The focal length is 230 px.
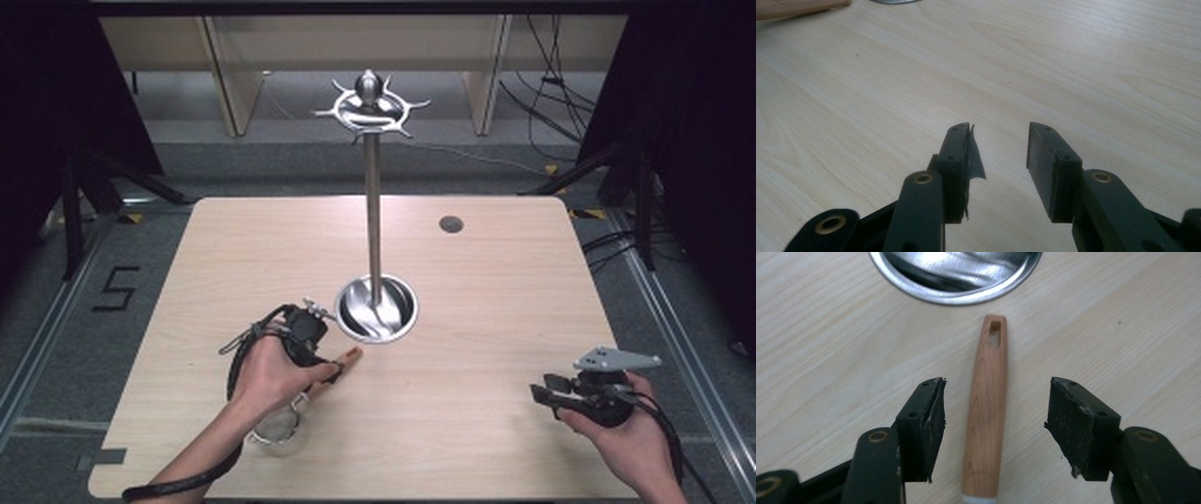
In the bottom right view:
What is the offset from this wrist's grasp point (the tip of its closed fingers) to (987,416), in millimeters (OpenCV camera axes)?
(-4, 17, 33)

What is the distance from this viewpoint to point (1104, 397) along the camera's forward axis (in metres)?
0.169

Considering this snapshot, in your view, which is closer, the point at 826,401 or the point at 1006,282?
the point at 826,401

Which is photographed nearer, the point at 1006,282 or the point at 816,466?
the point at 816,466

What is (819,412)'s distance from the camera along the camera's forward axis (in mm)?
154

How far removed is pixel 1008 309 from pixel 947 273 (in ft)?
0.178

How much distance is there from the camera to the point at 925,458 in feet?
0.238

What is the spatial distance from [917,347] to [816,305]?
3.20 inches

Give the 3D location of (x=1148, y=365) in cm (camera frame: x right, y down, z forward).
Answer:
(13.3, -1.0, 17.6)

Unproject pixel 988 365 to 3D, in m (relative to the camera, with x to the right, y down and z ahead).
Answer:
(0.007, -0.008, 0.156)

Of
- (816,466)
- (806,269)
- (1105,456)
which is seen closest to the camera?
(1105,456)

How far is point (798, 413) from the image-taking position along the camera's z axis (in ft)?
0.500

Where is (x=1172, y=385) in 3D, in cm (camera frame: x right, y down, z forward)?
(14.9, 0.5, 17.4)

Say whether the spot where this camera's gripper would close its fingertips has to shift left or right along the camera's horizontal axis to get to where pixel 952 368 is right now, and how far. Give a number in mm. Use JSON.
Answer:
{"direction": "left", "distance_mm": 28}

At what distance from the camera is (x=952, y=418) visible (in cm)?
15.9

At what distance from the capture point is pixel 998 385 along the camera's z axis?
15.3 cm

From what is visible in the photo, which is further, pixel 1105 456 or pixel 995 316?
pixel 995 316

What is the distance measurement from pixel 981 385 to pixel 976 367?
13mm

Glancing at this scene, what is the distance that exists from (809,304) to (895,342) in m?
0.071

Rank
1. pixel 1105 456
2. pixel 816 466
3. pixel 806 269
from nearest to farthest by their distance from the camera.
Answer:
pixel 1105 456 < pixel 816 466 < pixel 806 269

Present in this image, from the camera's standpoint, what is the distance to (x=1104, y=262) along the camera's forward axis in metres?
0.191

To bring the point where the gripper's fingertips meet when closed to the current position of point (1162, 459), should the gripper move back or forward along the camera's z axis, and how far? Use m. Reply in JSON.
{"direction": "back", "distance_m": 0.057}

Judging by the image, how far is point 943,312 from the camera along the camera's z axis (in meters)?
0.173

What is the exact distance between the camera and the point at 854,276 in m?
0.174

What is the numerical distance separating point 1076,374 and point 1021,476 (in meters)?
0.085

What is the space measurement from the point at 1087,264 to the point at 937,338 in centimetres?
14.0

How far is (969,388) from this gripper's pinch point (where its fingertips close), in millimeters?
53
